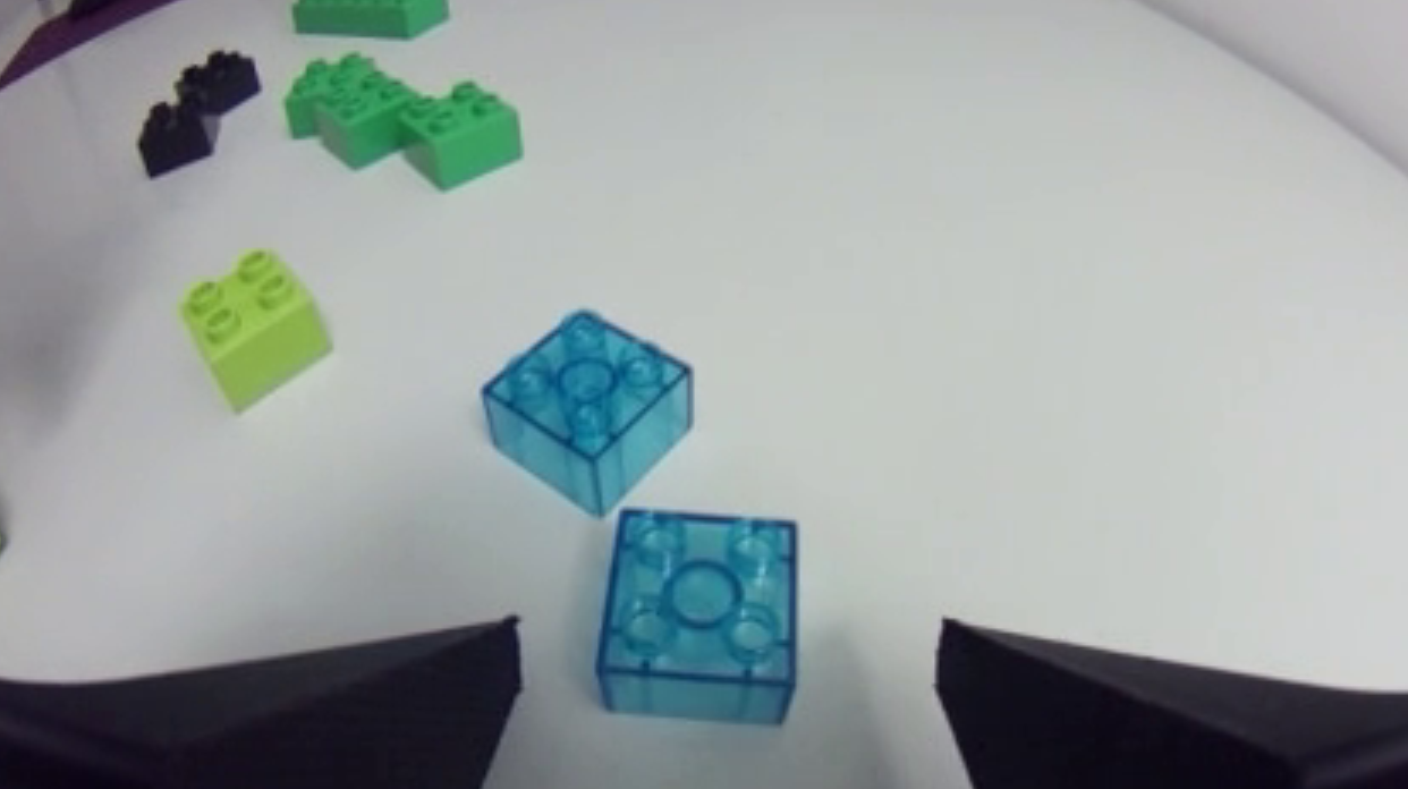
After turning the image 90 degrees counterclockwise, is the lime brick at (249, 314) below or above the translucent blue plastic brick at (695, 654)?
Below
If I poke the right side of the translucent blue plastic brick at (695, 654), as seen in the image, does it move closer to the lime brick at (249, 314)?
Yes
